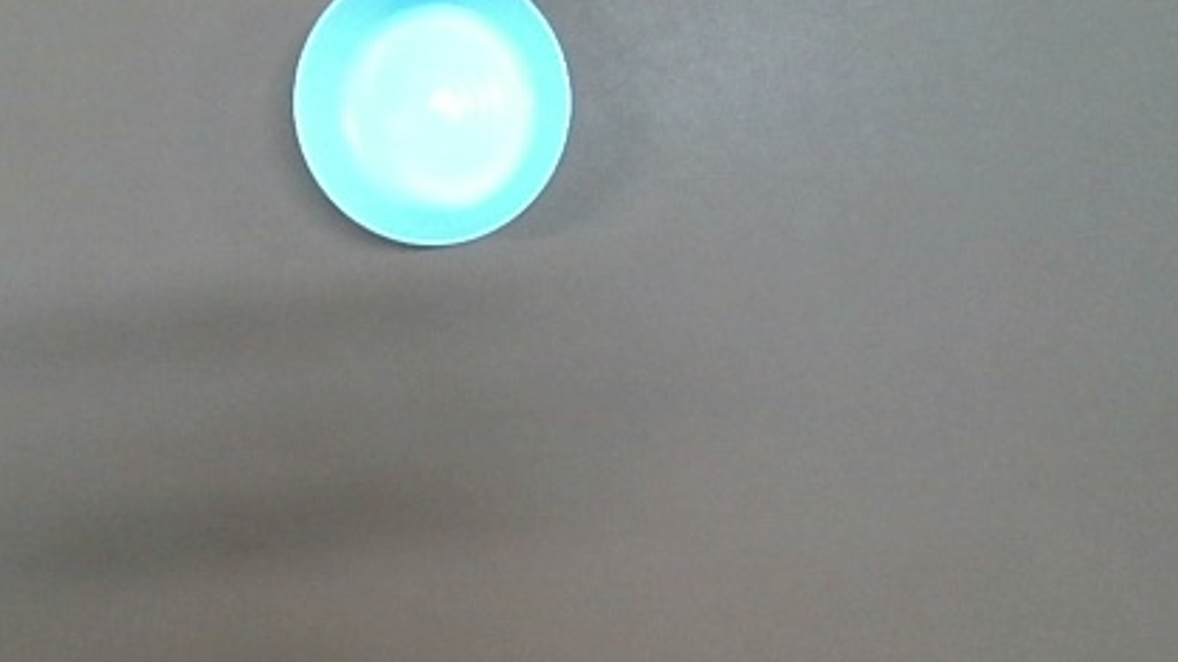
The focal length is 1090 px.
> Could you tell me the width of the blue bowl @ x=429, y=74? Give it in cm. No need to be exact. Reply in plain English.
12 centimeters or so.
> What's the distance from my viewpoint to the blue bowl @ x=429, y=74? Give it in cm. No need to be exact. Reply in plain English.
It's about 50 centimeters away.
